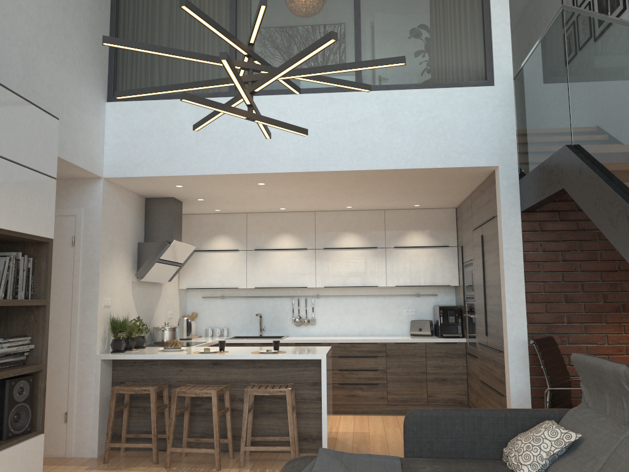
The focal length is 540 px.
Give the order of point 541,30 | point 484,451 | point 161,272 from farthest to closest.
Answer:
point 541,30
point 161,272
point 484,451

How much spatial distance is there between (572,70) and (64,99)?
3683 millimetres

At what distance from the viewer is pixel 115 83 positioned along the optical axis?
16.4 ft

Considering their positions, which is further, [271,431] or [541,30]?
[541,30]

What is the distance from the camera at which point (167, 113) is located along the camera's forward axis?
488 cm

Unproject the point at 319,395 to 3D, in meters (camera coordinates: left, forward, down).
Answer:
(-0.04, 4.70, 1.37)

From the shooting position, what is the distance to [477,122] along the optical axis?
182 inches

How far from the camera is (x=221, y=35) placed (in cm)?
195

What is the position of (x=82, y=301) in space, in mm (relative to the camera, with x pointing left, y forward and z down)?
(2025, 4745, 570)

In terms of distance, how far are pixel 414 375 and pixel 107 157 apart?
3986mm

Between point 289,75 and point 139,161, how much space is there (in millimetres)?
3138

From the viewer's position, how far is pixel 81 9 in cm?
454

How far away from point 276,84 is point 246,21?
0.67 meters

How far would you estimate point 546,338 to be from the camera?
4209 mm

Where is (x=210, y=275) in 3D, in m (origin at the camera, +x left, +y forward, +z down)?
(1.29, 6.80, 0.49)

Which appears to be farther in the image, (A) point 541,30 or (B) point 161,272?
(A) point 541,30

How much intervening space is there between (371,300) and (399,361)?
0.96 m

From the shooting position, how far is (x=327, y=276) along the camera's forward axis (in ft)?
21.9

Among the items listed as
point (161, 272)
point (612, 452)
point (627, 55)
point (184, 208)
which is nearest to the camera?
point (612, 452)

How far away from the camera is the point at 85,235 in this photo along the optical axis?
4817mm

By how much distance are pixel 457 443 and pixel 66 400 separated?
333cm

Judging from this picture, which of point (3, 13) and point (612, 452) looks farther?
point (3, 13)

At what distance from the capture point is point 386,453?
4.62 m
